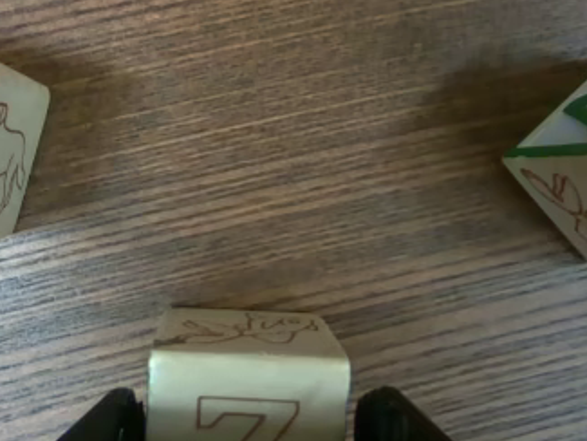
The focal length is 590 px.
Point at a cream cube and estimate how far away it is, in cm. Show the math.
Location: (248, 393)
Edge pixels: (147, 421), (343, 426)
Apparent size = √((343 - 147)² + (426 - 421)²) = 196 px
Physical size ≈ 2.9 cm
Depth = focal length × physical size / apparent size = 590 × 2.9 / 196 = 8.7 cm
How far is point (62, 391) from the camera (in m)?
0.117
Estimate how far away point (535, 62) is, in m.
0.118
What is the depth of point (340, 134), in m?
0.116
